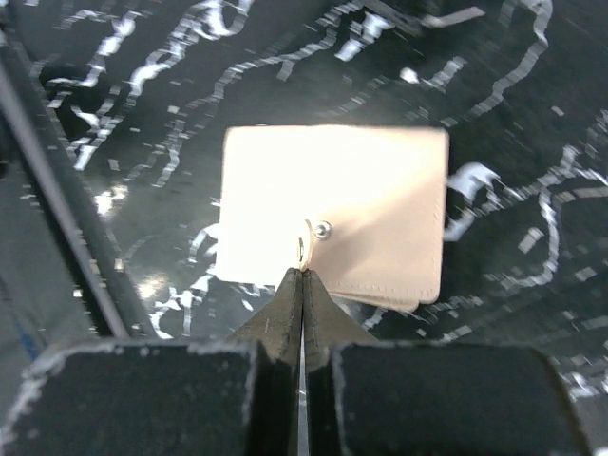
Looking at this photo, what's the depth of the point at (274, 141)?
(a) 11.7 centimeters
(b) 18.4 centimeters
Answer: (b) 18.4 centimeters
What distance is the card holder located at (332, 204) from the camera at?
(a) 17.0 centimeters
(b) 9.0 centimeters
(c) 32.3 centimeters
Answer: (a) 17.0 centimeters
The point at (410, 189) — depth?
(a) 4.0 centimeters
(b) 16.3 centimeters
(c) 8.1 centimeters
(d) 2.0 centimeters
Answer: (b) 16.3 centimeters
